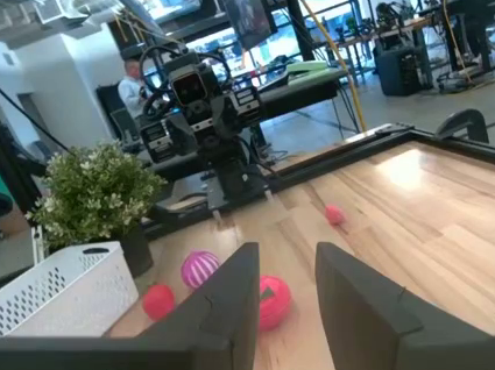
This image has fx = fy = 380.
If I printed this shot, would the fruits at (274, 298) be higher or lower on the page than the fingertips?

lower

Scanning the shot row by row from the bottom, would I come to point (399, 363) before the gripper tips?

yes

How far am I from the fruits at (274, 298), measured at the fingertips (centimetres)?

27.5 centimetres

